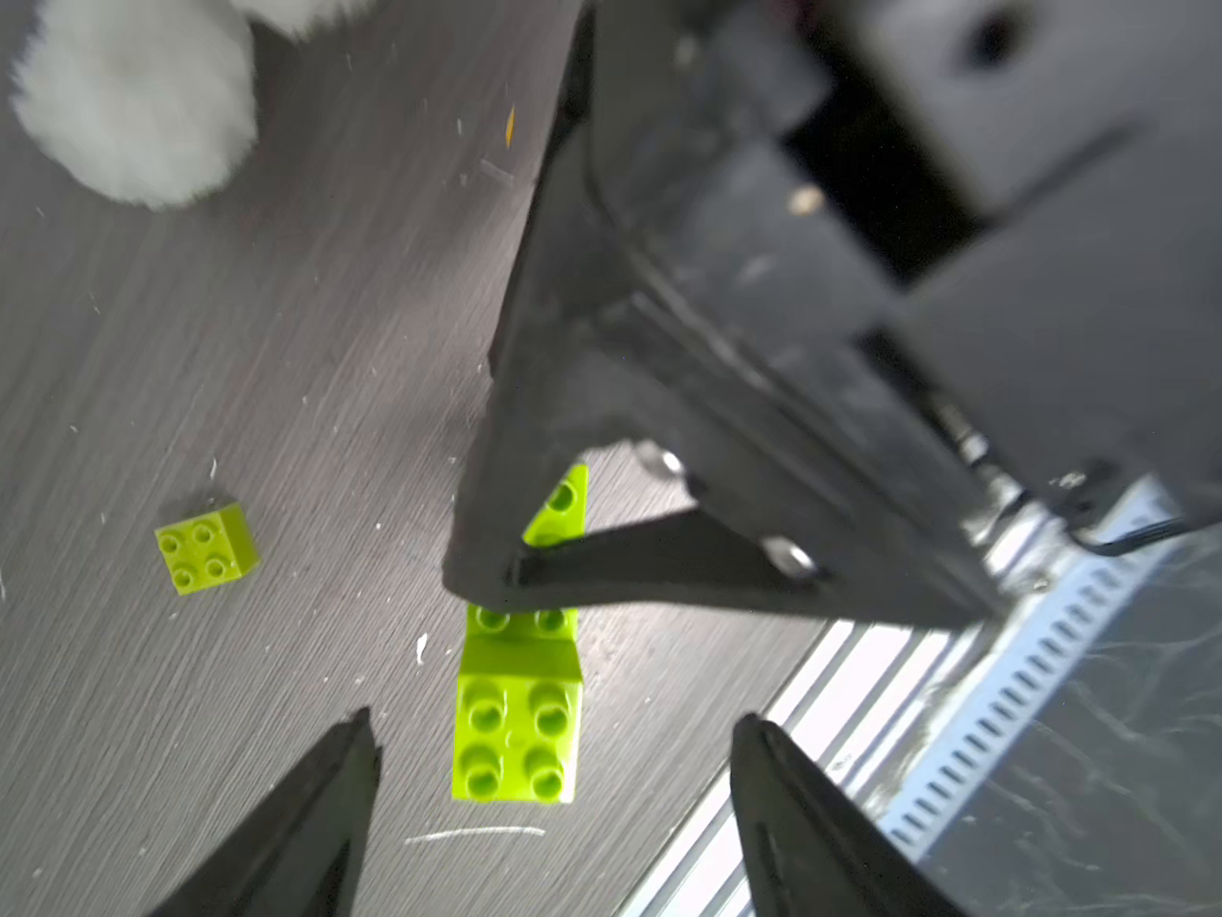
When pixel columns are numbered from the left, which object has the smaller column index, the square lime-green plastic brick near (521, 675) or the small lime-green plastic brick near (210, 557)?
Options: the small lime-green plastic brick | the square lime-green plastic brick
the small lime-green plastic brick
The small lime-green plastic brick near (210, 557) lands on which side, left or right, if the image is flipped side-to-side?
Options: right | left
right
